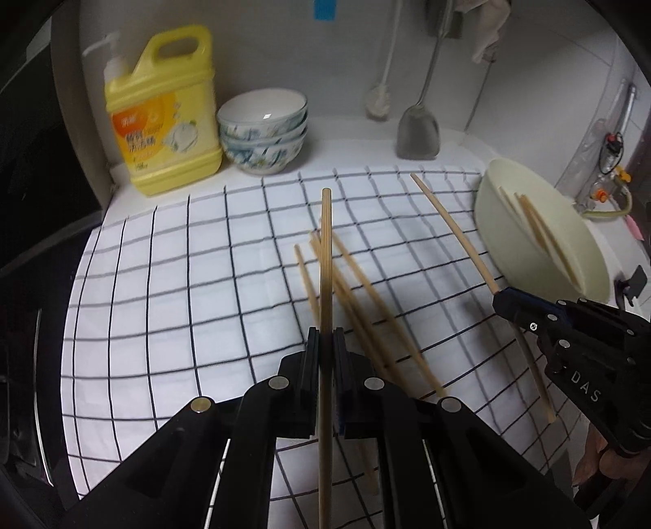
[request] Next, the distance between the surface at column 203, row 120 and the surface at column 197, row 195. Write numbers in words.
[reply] ten centimetres
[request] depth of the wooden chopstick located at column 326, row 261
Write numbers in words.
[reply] fifteen centimetres
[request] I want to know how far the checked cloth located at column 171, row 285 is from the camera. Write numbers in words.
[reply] twenty-one centimetres
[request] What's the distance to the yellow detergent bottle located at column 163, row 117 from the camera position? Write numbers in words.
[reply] twenty centimetres
